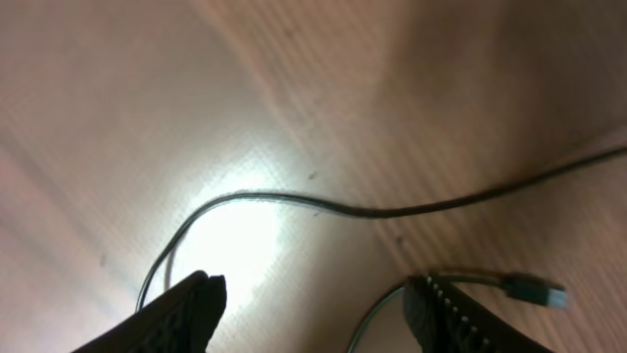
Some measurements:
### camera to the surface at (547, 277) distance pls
roughly 230 millimeters

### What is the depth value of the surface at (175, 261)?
roughly 262 millimeters

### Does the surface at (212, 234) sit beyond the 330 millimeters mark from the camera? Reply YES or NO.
NO

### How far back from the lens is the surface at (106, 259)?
roughly 270 millimeters

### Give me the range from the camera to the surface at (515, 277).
roughly 232 millimeters

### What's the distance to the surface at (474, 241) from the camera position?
roughly 228 millimeters

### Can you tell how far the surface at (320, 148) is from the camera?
roughly 223 millimeters

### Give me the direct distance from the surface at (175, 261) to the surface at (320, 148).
roughly 154 millimeters

